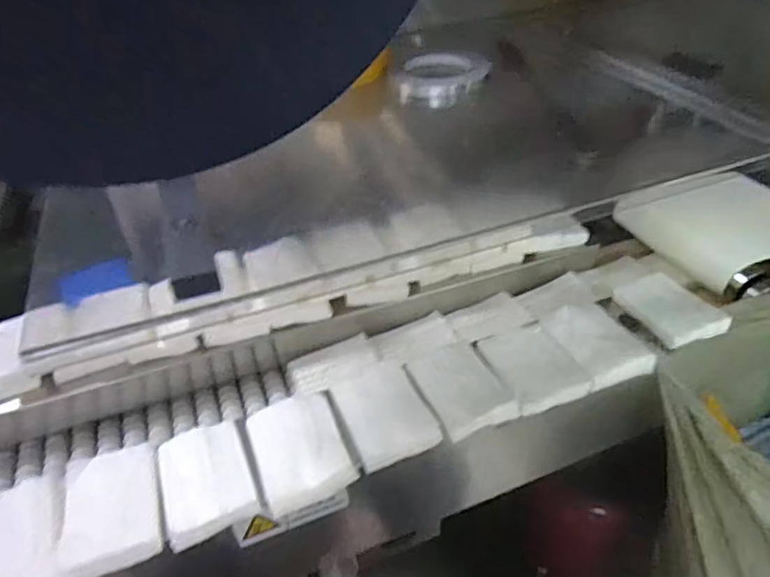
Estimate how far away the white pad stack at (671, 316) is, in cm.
62.1
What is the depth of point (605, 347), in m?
0.58
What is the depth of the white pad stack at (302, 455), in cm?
50.0
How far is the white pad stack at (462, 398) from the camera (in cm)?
55.0
